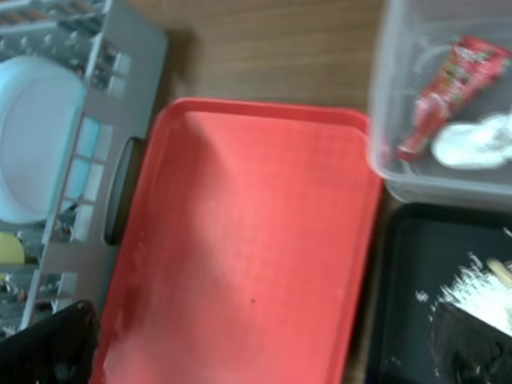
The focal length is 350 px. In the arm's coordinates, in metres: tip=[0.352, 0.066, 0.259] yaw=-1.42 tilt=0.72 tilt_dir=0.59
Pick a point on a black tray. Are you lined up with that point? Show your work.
Black tray: pixel (434, 234)
Where the gripper would land if lowered straight down: (358, 283)
Error right in the image ≈ 0.071 m
Error up in the image ≈ 0.045 m
Image right, in the arm's axes = (cos(yaw), sin(yaw)) = (cos(-1.42), sin(-1.42)) = (0.150, -0.989)
Image up, in the arm's axes = (-sin(yaw), cos(yaw)) = (0.989, 0.150)
Move = error right × image right + error up × image up = 0.071 × (0.150, -0.989) + 0.045 × (0.989, 0.150) = (0.055, -0.063) m
Target = tip + move = (0.352, 0.066) + (0.055, -0.063) = (0.407, 0.003) m
Distance to move = √(0.055² + (-0.063)²) = 0.084 m
Lined up (within 0.02 m)? 0.084 ≥ 0.02, so no
